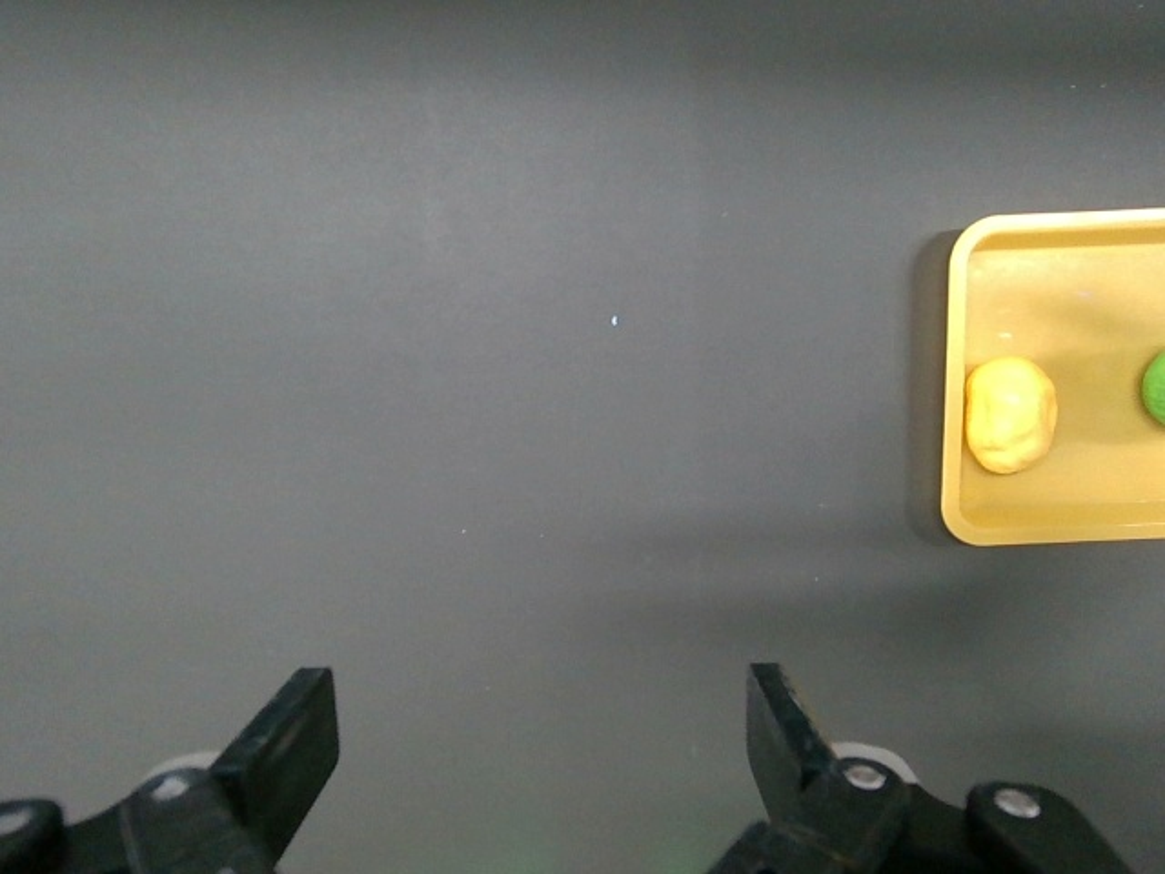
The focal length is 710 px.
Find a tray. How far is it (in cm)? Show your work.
Pixel: (1062, 290)
Edges: (1053, 213), (1053, 541)
Apparent size = 541 − 213 = 328 px
Physical size ≈ 26.3 cm
Distance = focal length × physical size ÷ apparent size = 710 × 26.3 ÷ 328 = 56.9 cm
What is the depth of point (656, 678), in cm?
62.7
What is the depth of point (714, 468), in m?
0.599
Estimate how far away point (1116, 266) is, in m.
0.570
